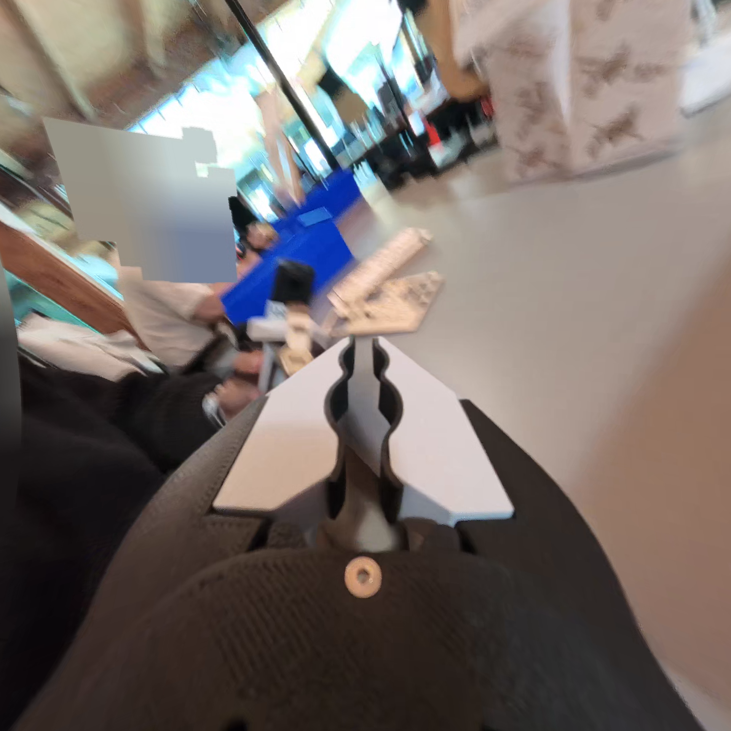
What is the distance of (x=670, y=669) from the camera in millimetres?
106

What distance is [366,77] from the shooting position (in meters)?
4.02

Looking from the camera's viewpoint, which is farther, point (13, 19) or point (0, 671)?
point (13, 19)

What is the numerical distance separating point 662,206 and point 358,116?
2981 mm

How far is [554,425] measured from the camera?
0.599 ft

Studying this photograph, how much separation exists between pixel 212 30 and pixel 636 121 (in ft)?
22.76

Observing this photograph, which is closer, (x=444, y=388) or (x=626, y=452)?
(x=444, y=388)

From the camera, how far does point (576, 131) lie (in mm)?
326

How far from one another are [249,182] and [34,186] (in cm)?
280.5

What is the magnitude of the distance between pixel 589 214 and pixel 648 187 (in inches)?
1.71

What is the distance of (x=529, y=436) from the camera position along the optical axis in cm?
18.7

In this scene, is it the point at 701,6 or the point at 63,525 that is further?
the point at 701,6

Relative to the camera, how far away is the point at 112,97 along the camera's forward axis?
14.236 feet

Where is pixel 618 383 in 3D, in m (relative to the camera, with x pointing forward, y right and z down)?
(0.176, 0.145, 0.011)

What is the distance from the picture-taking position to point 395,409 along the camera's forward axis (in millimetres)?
96

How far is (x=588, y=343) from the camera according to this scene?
20.5cm

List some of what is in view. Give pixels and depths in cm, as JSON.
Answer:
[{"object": "grey table", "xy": [554, 316], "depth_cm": 23.5}]

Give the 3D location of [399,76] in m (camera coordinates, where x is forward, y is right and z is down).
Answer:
(3.500, 0.385, -3.300)
